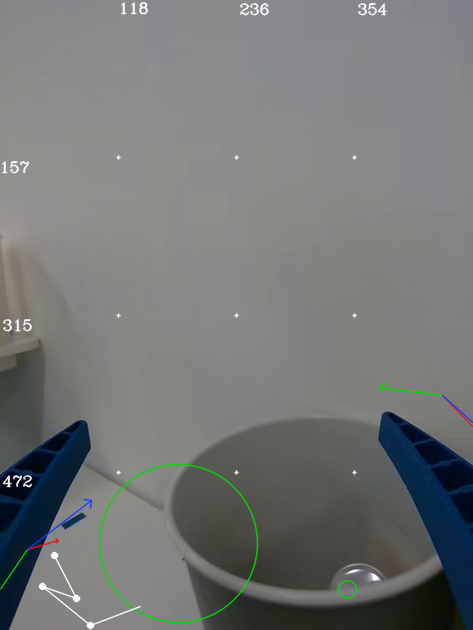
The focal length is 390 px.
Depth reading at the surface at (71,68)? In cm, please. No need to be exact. 56 centimeters
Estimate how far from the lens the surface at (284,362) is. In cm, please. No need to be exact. 42 centimeters
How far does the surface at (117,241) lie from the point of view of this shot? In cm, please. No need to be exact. 57 centimeters
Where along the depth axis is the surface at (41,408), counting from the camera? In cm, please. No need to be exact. 89 centimeters
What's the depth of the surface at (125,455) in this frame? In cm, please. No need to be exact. 69 centimeters
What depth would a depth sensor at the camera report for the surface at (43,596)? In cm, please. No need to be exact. 48 centimeters
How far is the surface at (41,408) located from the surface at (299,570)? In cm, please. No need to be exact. 73 centimeters
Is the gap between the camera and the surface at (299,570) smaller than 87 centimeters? yes
